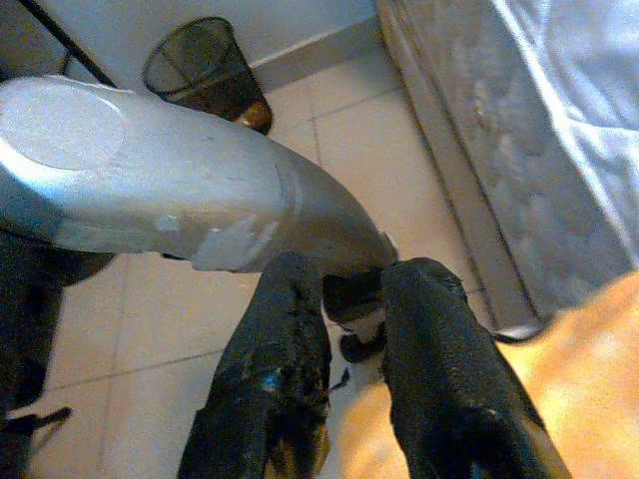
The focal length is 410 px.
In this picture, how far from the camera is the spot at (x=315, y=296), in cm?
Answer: 8.1 centimetres
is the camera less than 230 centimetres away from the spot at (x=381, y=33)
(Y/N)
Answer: Y
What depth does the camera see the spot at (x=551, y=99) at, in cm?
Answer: 24.4 centimetres
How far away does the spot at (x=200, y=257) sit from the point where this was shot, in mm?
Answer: 252 millimetres
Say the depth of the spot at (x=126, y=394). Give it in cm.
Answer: 88.2 centimetres
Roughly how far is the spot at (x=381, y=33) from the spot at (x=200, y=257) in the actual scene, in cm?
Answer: 93.1 centimetres
